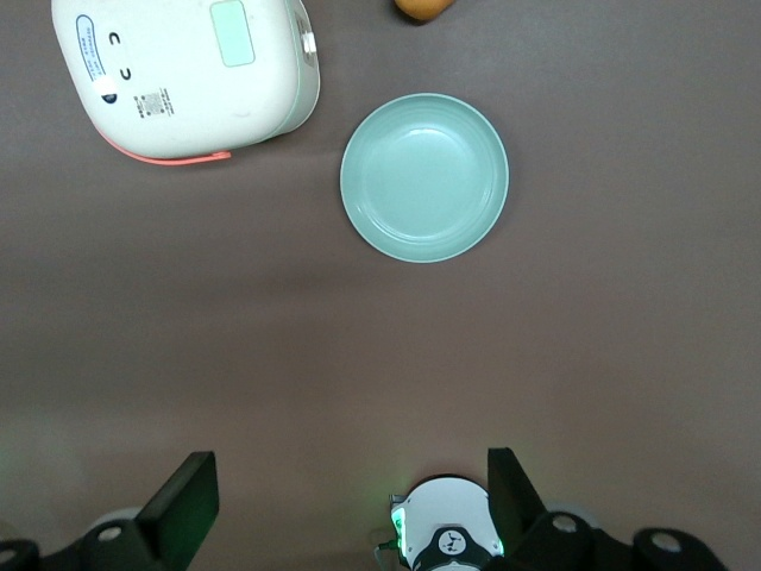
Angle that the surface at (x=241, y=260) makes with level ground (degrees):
0 degrees
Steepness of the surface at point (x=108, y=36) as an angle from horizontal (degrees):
2 degrees
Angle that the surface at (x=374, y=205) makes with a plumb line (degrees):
83 degrees
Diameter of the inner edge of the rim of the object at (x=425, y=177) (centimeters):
18 cm
